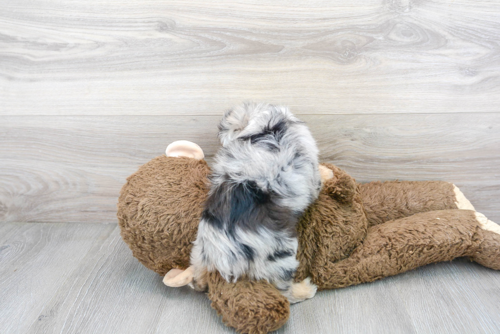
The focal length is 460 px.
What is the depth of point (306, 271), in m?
0.655
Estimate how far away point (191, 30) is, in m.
0.726
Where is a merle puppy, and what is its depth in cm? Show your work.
Location: (258, 199)
Opposite edges: (247, 277), (272, 105)
Apparent size = √((272 − 247)² + (277 − 105)²) = 174 px
Real size ≈ 22.0 cm
Depth = focal length × real size ÷ apparent size = 460 × 22.0 ÷ 174 = 58.2 cm
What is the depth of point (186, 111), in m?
0.762
